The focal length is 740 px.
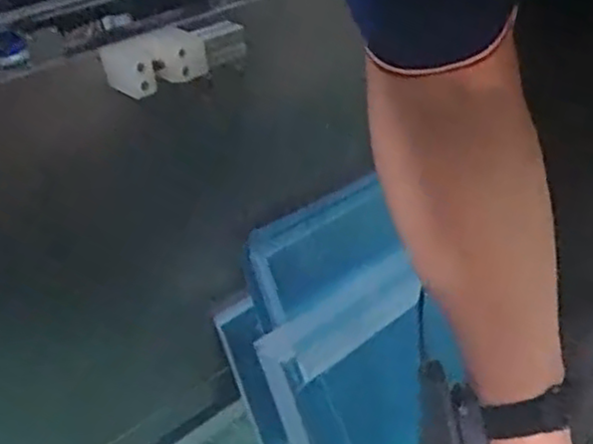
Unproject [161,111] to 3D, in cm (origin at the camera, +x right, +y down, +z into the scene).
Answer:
(-13.5, -11.2, 75.3)

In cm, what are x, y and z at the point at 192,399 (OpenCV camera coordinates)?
(-15.0, 25.8, 108.2)

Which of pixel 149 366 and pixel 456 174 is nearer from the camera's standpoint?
pixel 456 174

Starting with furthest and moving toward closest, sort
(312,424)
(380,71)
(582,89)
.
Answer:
(312,424) → (582,89) → (380,71)

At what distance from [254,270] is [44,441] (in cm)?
33.0

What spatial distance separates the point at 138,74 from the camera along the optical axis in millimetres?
723

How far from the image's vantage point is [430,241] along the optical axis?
1.414ft

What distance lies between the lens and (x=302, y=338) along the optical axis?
970 millimetres

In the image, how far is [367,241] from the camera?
1067 millimetres

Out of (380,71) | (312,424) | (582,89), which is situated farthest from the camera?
(312,424)

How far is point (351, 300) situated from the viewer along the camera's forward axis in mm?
1009

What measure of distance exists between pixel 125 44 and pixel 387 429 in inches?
23.55

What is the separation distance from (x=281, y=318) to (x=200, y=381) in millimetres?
180

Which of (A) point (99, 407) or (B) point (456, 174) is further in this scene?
(A) point (99, 407)

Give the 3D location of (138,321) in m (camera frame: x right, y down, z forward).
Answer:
(-0.206, 0.129, 0.978)

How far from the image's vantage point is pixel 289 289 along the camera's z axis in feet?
3.282

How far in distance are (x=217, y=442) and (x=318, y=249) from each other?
33.4cm

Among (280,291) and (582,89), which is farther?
(280,291)

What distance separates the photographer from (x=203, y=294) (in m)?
1.072

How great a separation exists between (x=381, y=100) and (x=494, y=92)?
6.8cm

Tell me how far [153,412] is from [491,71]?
2.551 feet

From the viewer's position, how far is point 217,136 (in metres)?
0.832

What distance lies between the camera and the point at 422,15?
0.437 metres
